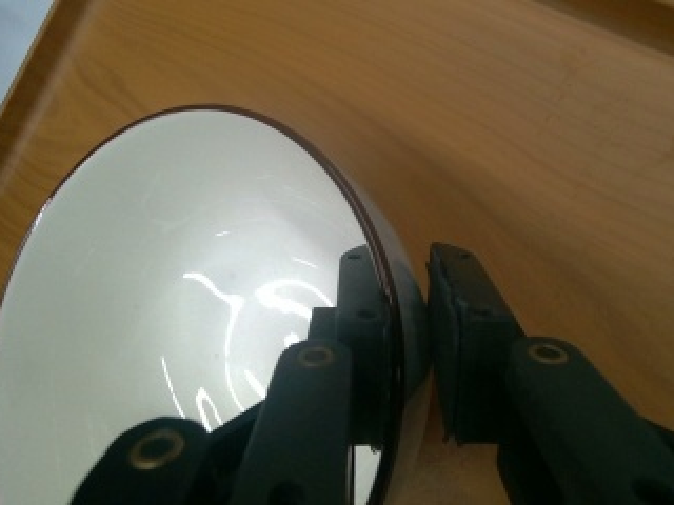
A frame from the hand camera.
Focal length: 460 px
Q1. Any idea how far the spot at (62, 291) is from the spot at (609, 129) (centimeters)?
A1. About 14.9 cm

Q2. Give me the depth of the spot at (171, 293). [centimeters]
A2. About 13.9 cm

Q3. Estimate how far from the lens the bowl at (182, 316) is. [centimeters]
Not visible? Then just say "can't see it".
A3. About 14.3 cm

